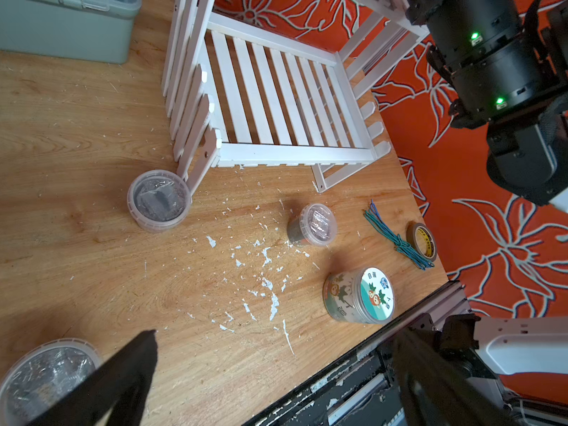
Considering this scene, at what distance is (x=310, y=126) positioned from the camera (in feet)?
1.204

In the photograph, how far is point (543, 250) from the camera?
1.899 ft

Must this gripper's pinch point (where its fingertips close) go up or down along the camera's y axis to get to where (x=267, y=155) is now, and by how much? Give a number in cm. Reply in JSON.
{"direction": "up", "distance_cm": 11.3}

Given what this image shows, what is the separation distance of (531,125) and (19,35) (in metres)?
0.553

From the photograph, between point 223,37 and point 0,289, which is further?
point 223,37

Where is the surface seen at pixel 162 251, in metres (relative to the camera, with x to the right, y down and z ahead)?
(-0.168, 0.049, 0.321)

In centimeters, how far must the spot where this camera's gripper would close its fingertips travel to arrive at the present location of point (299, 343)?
33.1

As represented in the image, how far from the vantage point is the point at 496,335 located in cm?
40.7

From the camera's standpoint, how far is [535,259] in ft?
1.939

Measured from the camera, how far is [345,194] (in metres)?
0.567

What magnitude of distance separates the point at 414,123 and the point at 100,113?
2.692 ft

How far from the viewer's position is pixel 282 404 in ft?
1.151

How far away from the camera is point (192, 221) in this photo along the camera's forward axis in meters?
0.356

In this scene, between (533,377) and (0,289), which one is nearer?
(0,289)

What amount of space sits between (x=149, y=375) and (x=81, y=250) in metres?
0.264

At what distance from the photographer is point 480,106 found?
22.9cm

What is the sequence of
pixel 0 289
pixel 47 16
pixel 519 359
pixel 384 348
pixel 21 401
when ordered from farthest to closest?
pixel 384 348
pixel 519 359
pixel 47 16
pixel 0 289
pixel 21 401

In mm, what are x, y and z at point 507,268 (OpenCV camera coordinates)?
(560, 130, 634)

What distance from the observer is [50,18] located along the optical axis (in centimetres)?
26.1

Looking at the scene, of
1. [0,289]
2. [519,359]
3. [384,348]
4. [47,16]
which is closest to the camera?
[0,289]

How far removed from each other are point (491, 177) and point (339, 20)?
0.642 metres

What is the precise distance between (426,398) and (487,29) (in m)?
0.258

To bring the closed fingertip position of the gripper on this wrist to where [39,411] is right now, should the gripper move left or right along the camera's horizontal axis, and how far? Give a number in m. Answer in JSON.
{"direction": "left", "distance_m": 0.192}

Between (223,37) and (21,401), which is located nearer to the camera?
(21,401)

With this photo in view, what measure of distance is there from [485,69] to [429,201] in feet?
2.040

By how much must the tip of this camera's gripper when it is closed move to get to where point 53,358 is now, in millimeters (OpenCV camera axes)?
(-193, 69, 101)

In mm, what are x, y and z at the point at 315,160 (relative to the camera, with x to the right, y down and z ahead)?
(43, -68, 332)
